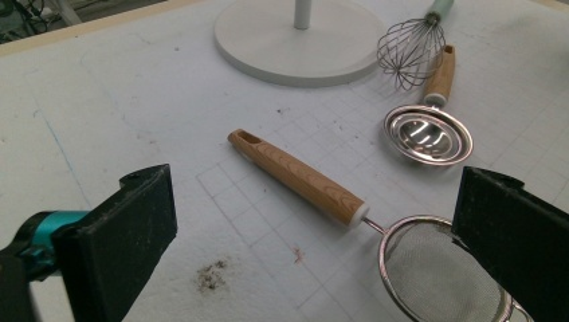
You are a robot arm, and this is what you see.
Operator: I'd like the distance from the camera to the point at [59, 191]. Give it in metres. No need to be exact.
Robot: ~0.21 m.
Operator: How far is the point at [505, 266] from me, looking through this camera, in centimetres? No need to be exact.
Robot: ~8 cm.
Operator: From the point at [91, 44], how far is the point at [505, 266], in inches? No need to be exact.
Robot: ~16 in.
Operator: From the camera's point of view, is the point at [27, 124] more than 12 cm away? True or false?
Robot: True.
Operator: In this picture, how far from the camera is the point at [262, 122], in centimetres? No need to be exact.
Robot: ~26 cm.
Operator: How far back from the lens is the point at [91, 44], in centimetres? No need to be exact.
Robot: ~33 cm.
